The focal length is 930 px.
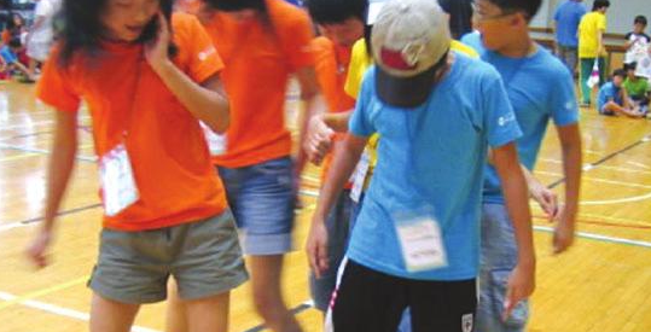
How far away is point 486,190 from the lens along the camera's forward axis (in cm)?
300

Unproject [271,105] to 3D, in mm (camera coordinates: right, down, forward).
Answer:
(-185, -206, 3174)

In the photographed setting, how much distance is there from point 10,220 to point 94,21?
4180 millimetres

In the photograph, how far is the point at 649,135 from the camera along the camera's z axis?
12.4 m

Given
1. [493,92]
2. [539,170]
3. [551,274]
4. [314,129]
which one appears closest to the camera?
[493,92]

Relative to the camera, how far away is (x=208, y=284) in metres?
2.50

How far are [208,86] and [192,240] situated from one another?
1.36ft

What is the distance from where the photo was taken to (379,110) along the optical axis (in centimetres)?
244

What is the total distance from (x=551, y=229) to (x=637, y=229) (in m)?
0.72

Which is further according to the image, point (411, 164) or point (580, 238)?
point (580, 238)

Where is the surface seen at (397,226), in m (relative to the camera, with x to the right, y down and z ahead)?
(0.18, 0.15, 2.36)

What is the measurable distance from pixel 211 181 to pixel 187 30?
417mm

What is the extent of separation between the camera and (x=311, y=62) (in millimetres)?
3196

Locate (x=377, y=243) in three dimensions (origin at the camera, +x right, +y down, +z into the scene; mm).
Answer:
(136, 202, 2427)

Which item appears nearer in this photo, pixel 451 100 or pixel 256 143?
pixel 451 100

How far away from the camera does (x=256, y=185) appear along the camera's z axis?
3125 millimetres

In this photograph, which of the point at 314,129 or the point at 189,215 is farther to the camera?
the point at 314,129

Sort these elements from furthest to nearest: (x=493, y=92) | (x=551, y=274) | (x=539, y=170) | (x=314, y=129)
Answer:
(x=539, y=170)
(x=551, y=274)
(x=314, y=129)
(x=493, y=92)

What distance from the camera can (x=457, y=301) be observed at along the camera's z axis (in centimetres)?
240

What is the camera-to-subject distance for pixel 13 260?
5245mm

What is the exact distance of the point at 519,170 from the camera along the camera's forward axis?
2410 millimetres

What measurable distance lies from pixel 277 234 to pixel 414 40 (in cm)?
110

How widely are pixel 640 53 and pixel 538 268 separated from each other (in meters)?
10.1
